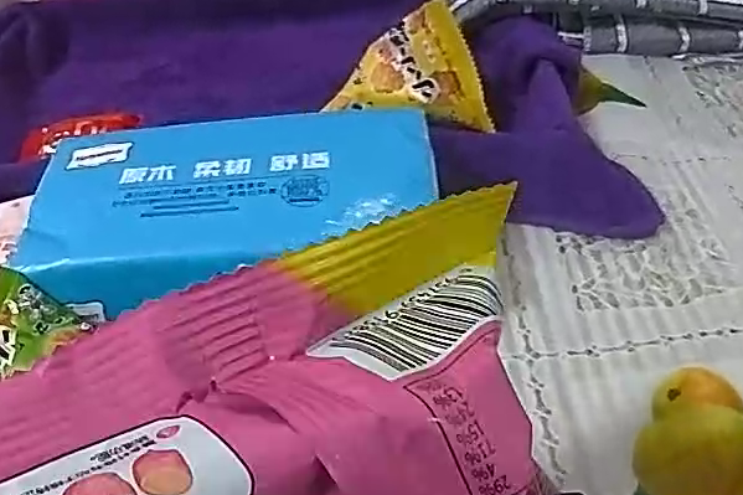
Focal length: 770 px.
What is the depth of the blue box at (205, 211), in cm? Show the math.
True span ≈ 15.3 cm
Opposite edges: (20, 237), (435, 179)
Span in the image = √((435 - 20)² + (237 - 179)²) = 419 px
Distance = focal length · true span / span in the image = 770 · 15.3 / 419 = 28.1 cm
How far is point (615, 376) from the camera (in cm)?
26.8
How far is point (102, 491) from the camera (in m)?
0.08
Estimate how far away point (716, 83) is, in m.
0.41
